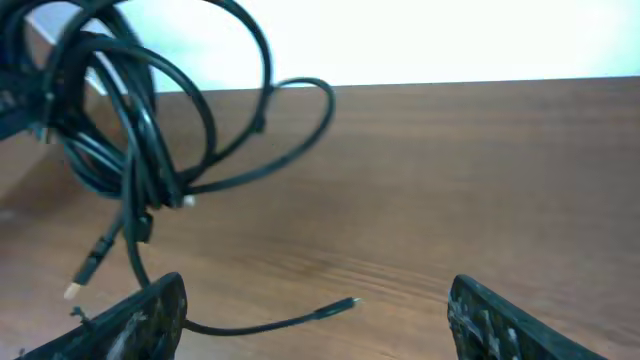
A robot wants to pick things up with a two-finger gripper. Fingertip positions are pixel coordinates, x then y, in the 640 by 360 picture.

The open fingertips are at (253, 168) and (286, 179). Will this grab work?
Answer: Yes

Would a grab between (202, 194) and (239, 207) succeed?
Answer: No

